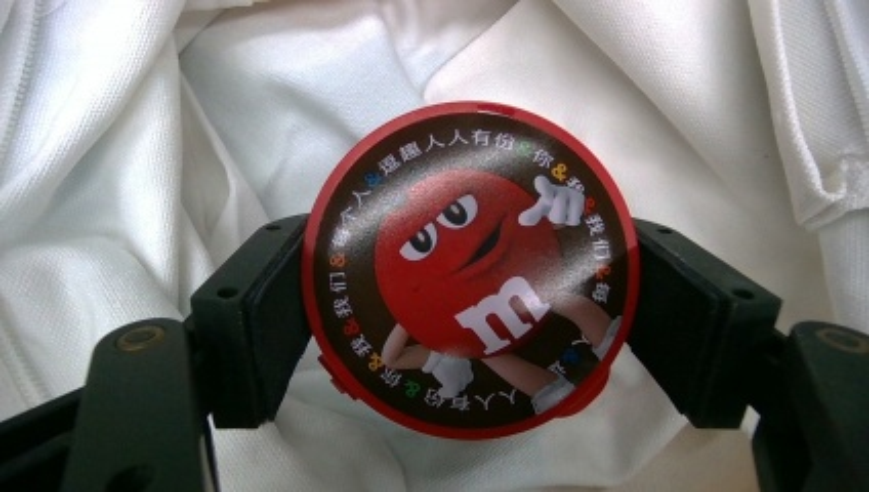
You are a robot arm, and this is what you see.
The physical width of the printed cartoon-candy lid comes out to 5.7 centimeters.
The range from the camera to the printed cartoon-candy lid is 7.3 centimeters.
